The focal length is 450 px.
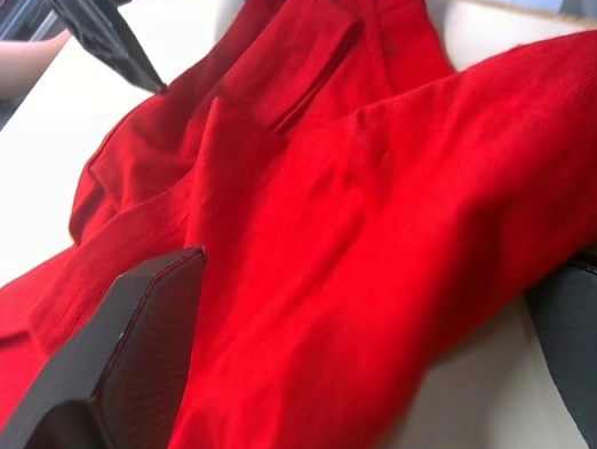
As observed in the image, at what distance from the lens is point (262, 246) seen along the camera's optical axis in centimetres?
13.6

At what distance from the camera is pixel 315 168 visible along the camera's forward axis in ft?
0.44

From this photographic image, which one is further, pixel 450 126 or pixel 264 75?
pixel 264 75

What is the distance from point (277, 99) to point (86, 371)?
4.87 inches

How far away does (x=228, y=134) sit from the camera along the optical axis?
155mm

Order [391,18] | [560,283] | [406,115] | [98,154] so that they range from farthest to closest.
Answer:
[98,154], [391,18], [406,115], [560,283]

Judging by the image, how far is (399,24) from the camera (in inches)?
5.75

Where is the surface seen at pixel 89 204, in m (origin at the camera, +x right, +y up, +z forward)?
(-0.101, 0.010, 0.218)

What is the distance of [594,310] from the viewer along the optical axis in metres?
0.07

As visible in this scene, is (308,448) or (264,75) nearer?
(308,448)

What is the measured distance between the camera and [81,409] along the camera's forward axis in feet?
0.19

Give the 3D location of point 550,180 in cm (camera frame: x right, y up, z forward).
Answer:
(4.3, 0.7, 7.4)

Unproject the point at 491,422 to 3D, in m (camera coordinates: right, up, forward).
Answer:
(0.038, -0.039, 0.088)

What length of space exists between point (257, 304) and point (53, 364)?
2.54 inches

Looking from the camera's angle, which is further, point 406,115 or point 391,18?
point 391,18

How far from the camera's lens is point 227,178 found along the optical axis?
15.1 cm

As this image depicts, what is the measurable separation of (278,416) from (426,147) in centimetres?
6.6

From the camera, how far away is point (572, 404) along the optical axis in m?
0.08

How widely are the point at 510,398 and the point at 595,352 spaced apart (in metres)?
0.02

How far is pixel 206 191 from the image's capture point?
15.0cm

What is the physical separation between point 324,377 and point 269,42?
142 mm

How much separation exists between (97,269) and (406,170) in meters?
0.12

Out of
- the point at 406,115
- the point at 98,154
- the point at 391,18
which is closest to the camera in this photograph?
the point at 406,115
